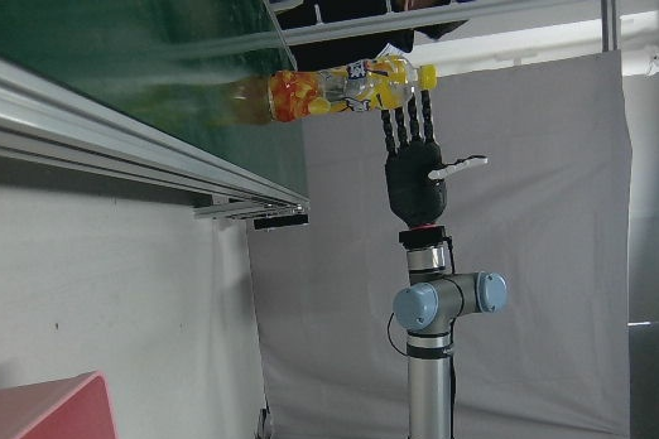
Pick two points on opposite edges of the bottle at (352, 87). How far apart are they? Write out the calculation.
True span: about 6.7 cm
Edge pixels: (349, 65), (355, 110)
Apparent span = sqrt((355 - 349)^2 + (110 - 65)^2) = 45 px
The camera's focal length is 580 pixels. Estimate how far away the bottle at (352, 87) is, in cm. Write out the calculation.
Depth = focal length * true span / apparent span = 580 * 6.7 / 45 = 86.4 cm
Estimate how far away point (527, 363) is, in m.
1.473
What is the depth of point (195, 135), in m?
0.410
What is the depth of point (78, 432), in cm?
45.8
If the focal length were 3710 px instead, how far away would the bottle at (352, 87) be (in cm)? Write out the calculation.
Depth = focal length * true span / apparent span = 3710 * 6.7 / 45 = 552.4 cm
